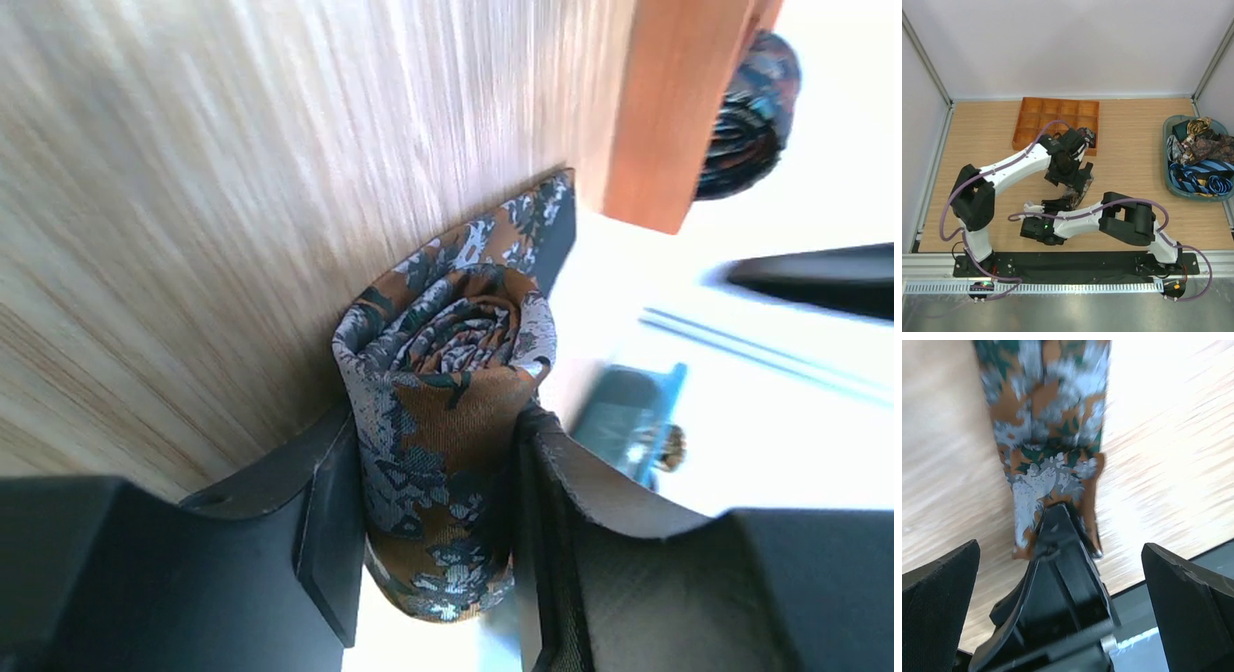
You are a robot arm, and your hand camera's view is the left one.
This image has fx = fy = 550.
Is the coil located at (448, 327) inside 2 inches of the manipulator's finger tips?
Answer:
Yes.
